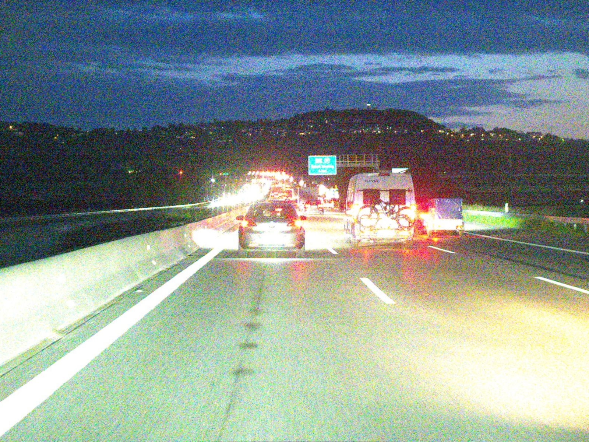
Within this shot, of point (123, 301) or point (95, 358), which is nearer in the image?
point (95, 358)

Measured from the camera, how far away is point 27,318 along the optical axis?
12746 millimetres

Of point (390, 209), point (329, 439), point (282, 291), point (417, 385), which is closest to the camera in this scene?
point (329, 439)

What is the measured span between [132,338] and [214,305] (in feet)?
14.5

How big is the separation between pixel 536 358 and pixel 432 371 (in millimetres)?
1554

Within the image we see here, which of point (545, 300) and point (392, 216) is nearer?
point (545, 300)

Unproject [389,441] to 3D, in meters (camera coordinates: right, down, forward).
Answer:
(0.61, 1.40, 8.09)

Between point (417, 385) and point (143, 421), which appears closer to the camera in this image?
point (143, 421)

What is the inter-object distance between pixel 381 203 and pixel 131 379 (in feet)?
95.3

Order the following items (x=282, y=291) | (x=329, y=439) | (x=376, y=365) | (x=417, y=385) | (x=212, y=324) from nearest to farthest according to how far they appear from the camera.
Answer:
(x=329, y=439) → (x=417, y=385) → (x=376, y=365) → (x=212, y=324) → (x=282, y=291)

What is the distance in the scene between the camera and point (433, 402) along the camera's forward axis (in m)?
9.55

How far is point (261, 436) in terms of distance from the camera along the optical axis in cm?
819

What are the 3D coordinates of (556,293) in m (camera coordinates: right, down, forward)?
(4.40, 1.20, 21.16)

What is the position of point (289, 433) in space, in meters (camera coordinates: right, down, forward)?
(-0.03, 1.39, 8.28)

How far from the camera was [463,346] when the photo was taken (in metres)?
13.3

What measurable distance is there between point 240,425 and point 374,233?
102 feet

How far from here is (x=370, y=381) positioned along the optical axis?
10732 mm

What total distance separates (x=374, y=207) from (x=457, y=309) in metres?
21.5

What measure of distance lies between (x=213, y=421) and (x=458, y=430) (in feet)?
5.53

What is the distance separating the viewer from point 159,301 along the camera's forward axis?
18.7m

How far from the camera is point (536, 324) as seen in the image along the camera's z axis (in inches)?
622

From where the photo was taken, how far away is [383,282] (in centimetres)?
2360

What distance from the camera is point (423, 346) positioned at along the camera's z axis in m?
13.4
